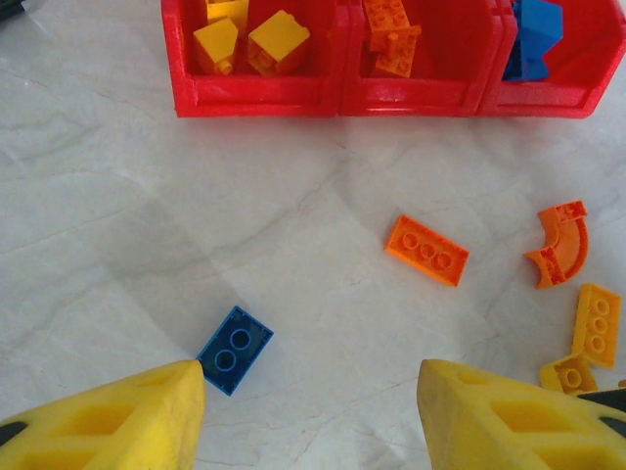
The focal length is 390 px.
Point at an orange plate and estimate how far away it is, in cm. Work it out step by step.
Location: (426, 250)
Edges: (390, 230), (462, 271)
Size in the image = sqrt((462 - 390)^2 + (271 - 230)^2) = 83 px
Real size ≈ 6.7 cm
Depth = focal length * real size / size in the image = 390 * 6.7 / 83 = 31.5 cm
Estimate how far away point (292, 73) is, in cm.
31.4
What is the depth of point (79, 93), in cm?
28.9
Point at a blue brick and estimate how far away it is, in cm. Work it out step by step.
Location: (235, 350)
Edges: (210, 382), (255, 319)
Size in the image = sqrt((255 - 210)^2 + (382 - 319)^2) = 77 px
Real size ≈ 4.8 cm
Depth = focal length * real size / size in the image = 390 * 4.8 / 77 = 24.3 cm
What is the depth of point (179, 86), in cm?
25.7
